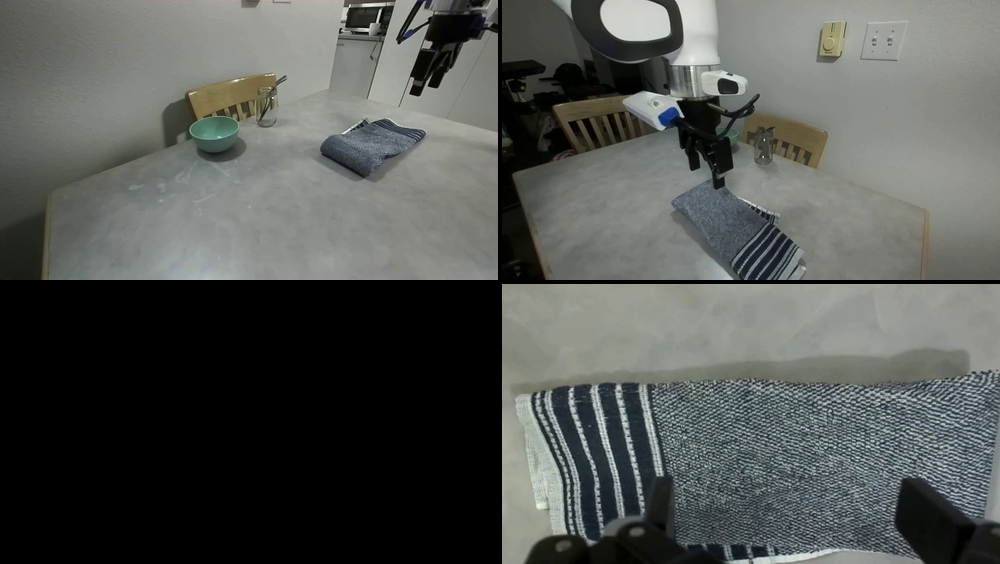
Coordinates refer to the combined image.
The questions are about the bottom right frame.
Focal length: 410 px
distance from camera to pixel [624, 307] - 32.1 centimetres
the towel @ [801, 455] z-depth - 33.7 centimetres
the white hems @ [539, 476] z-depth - 35.3 centimetres
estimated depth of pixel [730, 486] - 34.1 centimetres
